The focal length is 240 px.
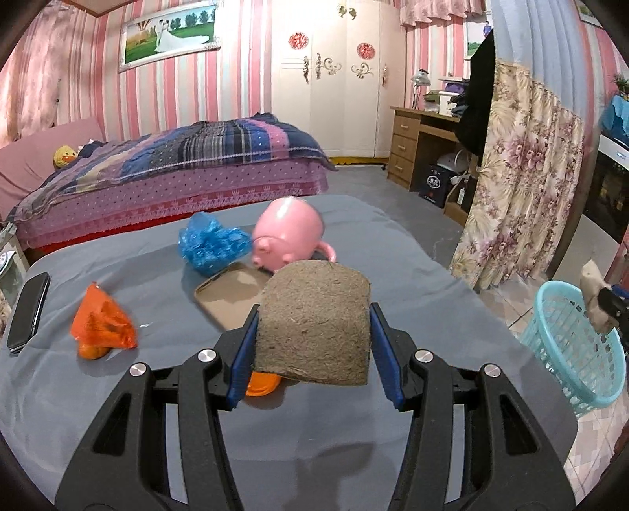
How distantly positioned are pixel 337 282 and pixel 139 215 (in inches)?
48.09

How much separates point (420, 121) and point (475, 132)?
681 mm

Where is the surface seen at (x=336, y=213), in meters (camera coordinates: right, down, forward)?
(0.036, -0.060, 0.394)

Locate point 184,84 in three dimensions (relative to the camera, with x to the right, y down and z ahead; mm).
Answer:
(-1528, -1951, 2056)

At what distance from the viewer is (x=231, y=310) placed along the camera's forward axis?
23.1 centimetres

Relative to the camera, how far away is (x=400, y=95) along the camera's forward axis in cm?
232.5

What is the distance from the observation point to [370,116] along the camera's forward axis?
239.8cm

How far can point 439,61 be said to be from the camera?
5.525ft

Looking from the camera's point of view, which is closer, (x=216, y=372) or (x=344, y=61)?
(x=216, y=372)

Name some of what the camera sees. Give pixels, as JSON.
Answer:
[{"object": "grey cloth-covered desk", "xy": [72, 399]}]

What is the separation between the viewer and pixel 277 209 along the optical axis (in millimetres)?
266

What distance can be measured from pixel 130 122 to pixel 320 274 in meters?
3.361

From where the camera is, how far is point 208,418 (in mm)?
46

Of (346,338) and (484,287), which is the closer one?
(346,338)

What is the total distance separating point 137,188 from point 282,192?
0.720m

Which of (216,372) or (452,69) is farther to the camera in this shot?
(452,69)

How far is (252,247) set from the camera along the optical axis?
0.258m

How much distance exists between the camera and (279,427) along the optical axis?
0.139m
